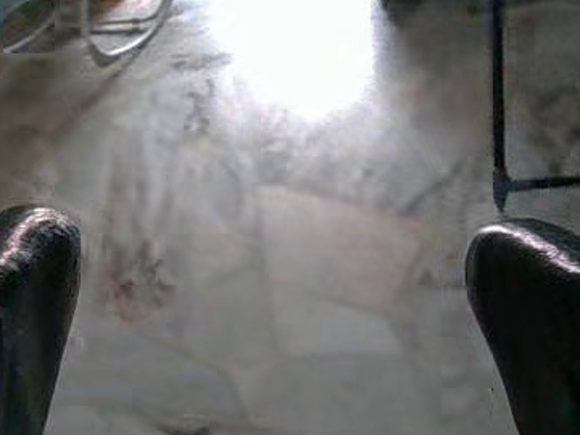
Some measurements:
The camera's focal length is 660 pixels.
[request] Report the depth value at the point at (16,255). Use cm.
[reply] 7.7
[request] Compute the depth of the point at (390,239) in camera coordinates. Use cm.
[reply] 101.6
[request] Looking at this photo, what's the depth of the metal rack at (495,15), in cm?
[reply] 91.0
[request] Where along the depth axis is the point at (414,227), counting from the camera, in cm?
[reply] 102.8
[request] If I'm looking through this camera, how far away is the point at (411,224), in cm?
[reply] 103.2
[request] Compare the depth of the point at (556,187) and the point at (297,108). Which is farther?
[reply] point at (297,108)
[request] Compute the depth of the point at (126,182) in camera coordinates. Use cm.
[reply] 124.0
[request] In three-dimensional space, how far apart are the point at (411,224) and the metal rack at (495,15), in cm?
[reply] 32.6
